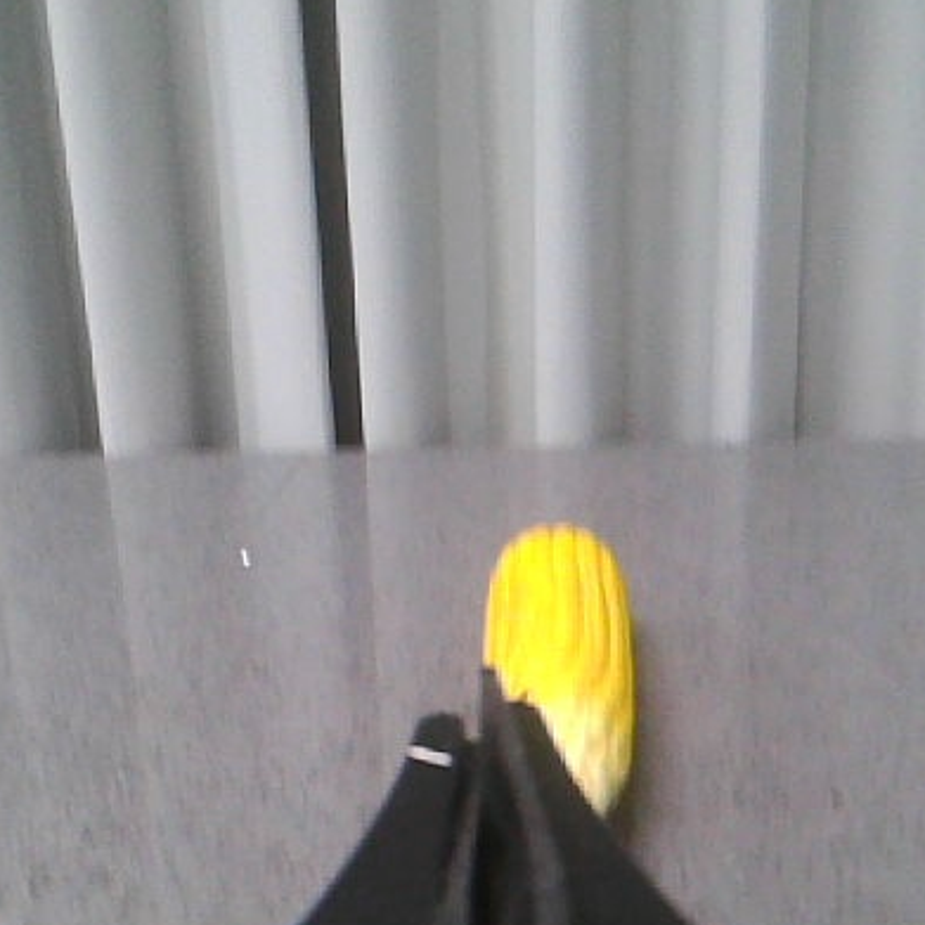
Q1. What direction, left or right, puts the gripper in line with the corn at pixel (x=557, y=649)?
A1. right

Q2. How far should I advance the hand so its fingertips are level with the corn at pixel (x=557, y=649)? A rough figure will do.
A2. approximately 22 centimeters

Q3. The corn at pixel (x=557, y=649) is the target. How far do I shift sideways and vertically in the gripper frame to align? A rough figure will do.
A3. 2 centimeters right; 10 centimeters down

